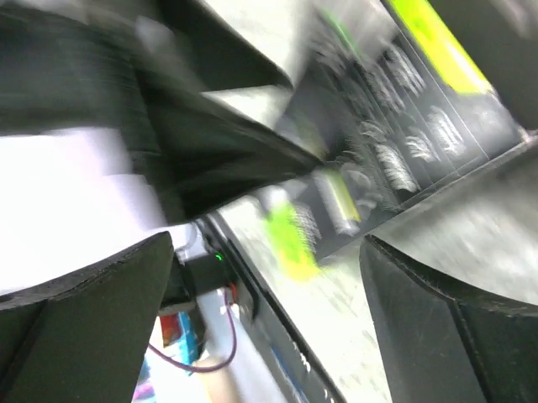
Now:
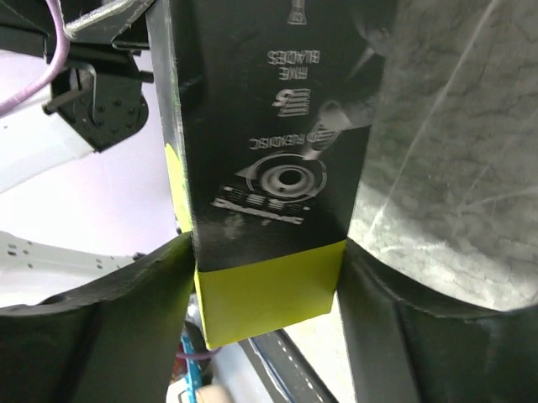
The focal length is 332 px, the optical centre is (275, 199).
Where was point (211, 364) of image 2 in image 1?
[205, 331]
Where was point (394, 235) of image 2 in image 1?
out of view
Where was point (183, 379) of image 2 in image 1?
[177, 345]
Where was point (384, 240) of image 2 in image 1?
out of view
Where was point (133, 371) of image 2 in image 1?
on the gripper
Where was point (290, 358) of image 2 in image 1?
out of view
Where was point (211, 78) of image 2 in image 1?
moved
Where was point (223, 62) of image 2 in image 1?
moved
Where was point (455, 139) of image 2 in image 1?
out of view
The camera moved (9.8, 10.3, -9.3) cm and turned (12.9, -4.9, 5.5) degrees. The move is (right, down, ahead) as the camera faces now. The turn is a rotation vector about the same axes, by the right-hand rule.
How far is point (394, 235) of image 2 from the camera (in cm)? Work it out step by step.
In image 1: out of view, so can't triangulate
Estimated depth ≈ 18.3 cm
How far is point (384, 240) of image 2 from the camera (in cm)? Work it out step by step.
In image 1: out of view, so can't triangulate
Estimated depth ≈ 19.1 cm
